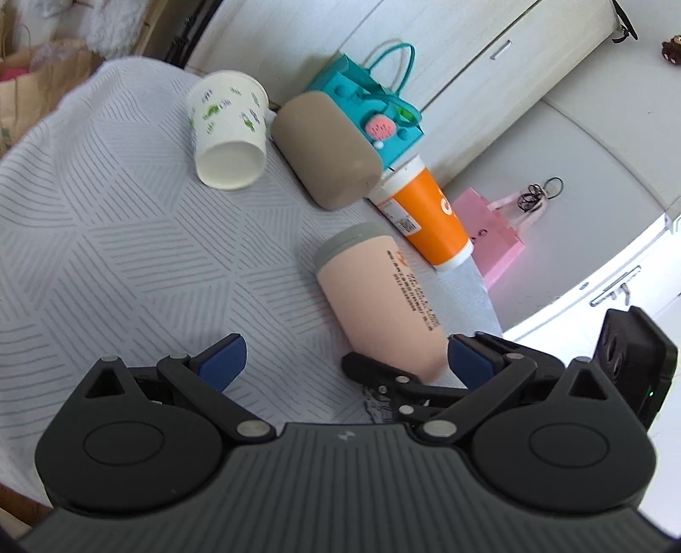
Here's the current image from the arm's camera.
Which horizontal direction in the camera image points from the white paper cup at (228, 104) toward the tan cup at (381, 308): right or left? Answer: Right
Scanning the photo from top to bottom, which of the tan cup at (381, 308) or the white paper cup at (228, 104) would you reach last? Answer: The tan cup
